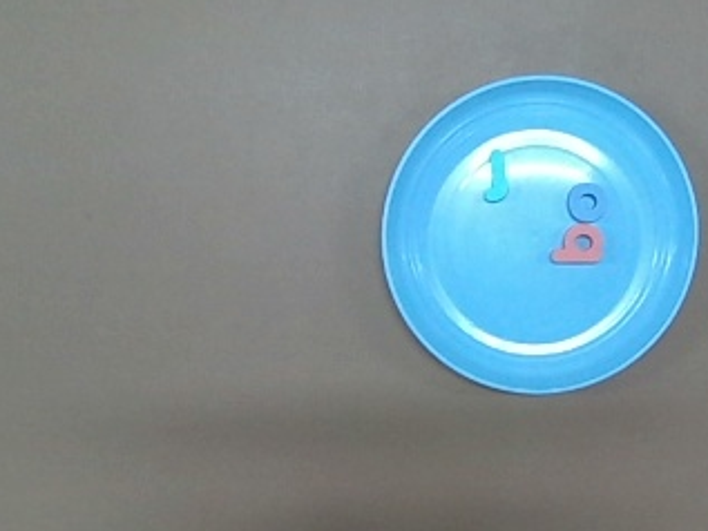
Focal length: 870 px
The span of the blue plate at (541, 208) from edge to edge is 19.8 centimetres.
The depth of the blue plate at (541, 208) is 55.3 centimetres.
